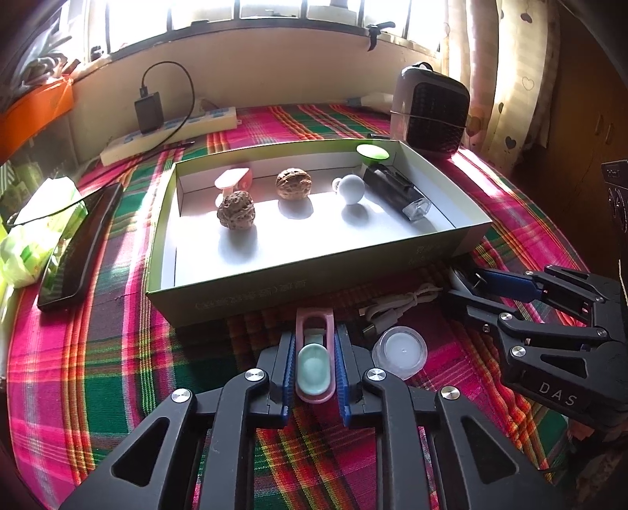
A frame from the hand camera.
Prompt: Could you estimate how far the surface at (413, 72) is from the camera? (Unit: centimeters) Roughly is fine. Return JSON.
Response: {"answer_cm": 21}

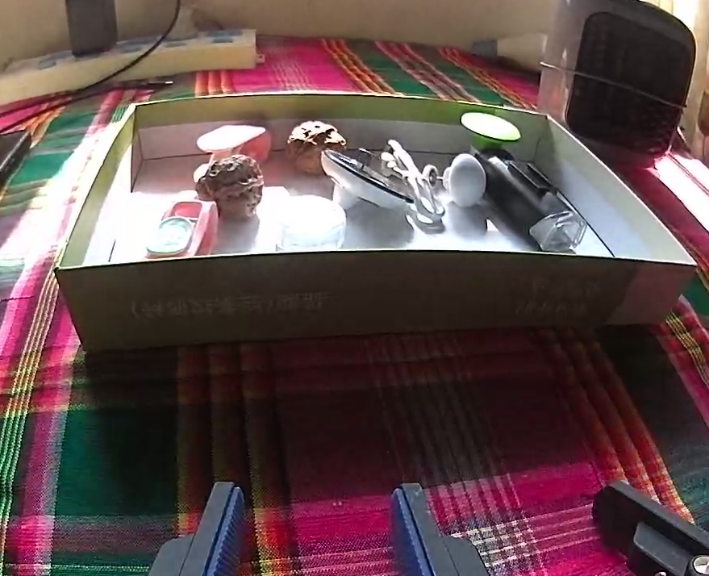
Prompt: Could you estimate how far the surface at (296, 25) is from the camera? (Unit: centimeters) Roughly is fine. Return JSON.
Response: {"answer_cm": 52}

